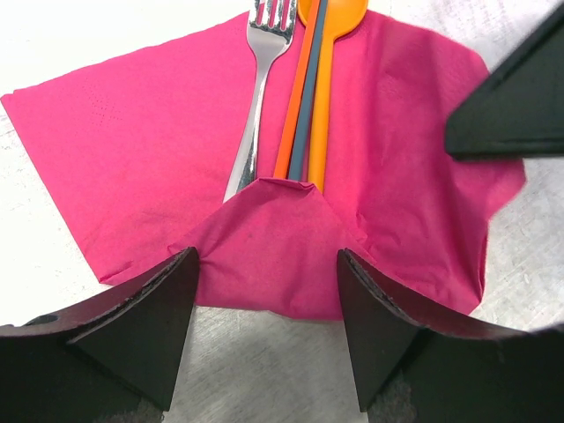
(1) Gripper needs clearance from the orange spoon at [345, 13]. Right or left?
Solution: Left.
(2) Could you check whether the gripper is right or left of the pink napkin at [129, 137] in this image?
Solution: Right.
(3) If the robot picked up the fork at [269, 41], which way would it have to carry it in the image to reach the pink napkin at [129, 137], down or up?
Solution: Down.
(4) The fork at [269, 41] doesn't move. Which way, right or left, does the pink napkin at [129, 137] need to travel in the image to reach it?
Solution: Right.
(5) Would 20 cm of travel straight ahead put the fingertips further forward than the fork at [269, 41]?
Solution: Yes.
